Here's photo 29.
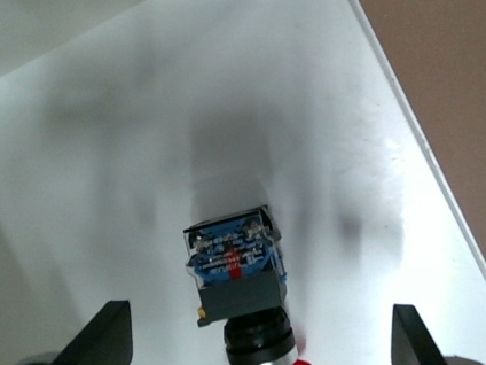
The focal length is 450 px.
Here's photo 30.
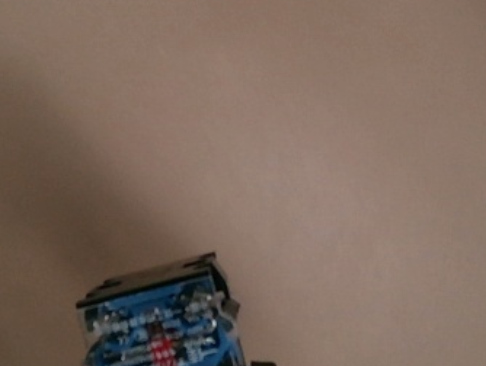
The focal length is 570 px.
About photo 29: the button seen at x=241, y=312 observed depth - 19 centimetres.
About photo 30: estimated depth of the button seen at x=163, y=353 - 13 centimetres.
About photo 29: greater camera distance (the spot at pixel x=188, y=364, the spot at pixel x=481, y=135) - The spot at pixel x=481, y=135.
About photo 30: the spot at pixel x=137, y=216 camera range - 43 centimetres.
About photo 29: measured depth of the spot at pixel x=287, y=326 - 19 centimetres.
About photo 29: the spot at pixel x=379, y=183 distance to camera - 20 centimetres.
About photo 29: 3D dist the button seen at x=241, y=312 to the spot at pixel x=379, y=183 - 8 centimetres.
